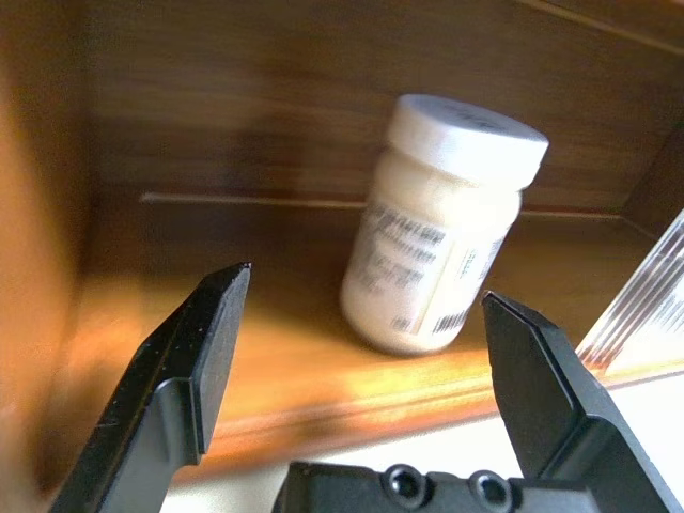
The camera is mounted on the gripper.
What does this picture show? A white-lidded jar with a printed label sits on a wooden shelf or compartment, with a black robot gripper open in front of it.
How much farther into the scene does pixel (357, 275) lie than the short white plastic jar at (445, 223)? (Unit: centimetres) 3.1
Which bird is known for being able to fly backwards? The hummingbird
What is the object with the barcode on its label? It is a jar with a white lid.
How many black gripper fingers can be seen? There are two black gripper fingers.
